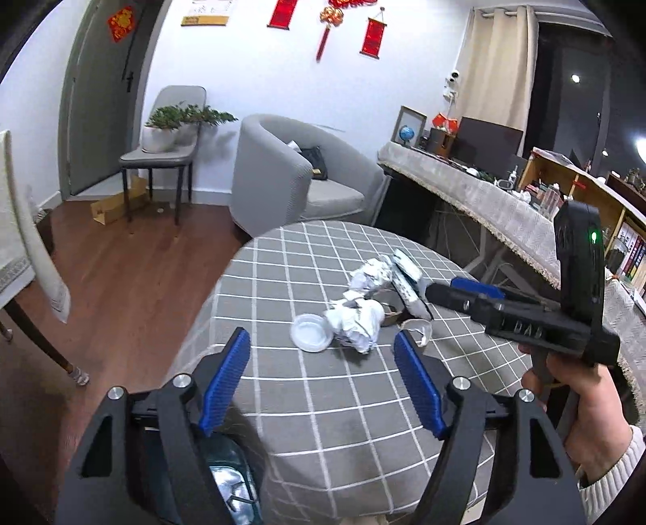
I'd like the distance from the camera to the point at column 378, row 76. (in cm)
It's 129.2 cm away.

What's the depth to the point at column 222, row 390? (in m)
0.078 m from the camera.

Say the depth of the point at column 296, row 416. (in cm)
It's about 16.1 cm away.

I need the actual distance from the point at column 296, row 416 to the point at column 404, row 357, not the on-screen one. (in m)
Somewhere around 0.107 m.

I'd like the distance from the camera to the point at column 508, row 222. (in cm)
The camera is 76.1 cm from the point at column 508, row 222.

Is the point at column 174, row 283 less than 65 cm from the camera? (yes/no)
no

